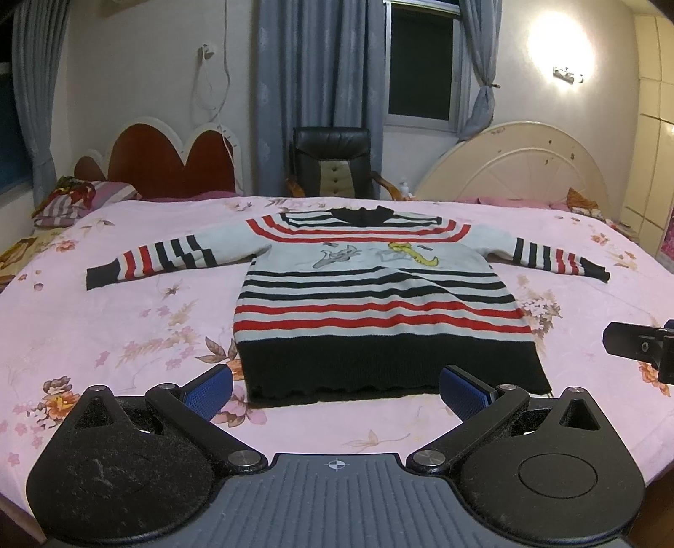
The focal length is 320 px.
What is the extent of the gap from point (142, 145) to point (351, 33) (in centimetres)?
155.1

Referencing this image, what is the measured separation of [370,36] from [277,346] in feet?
6.32

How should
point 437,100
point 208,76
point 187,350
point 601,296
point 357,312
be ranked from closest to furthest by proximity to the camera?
1. point 187,350
2. point 357,312
3. point 601,296
4. point 208,76
5. point 437,100

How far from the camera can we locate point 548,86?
1.59 meters

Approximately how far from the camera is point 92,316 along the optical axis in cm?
39.6

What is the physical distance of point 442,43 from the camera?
61.39 inches

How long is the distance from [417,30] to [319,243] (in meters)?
1.96

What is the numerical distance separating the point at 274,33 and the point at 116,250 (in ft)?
5.49

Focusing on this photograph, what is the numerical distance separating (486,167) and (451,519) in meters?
2.35

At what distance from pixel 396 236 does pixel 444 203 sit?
13.16 inches

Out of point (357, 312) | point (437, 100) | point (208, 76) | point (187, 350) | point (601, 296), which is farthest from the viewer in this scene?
point (437, 100)

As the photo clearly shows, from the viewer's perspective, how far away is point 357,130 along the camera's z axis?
1681 millimetres

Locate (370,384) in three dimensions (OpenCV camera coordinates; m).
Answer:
(0.036, 0.097, 0.329)

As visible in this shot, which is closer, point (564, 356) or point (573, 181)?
point (564, 356)

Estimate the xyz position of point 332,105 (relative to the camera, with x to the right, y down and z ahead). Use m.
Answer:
(-0.029, -1.138, 1.669)

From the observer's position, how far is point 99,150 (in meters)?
1.66

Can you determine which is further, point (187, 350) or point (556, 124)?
point (556, 124)

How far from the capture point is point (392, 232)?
2.259 ft

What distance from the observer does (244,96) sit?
1675mm

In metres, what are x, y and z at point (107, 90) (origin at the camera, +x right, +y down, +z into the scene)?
(-1.658, -1.463, 1.450)

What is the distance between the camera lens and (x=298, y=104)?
163.6 cm

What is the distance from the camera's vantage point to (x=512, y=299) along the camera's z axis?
480 mm

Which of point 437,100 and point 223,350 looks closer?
point 223,350
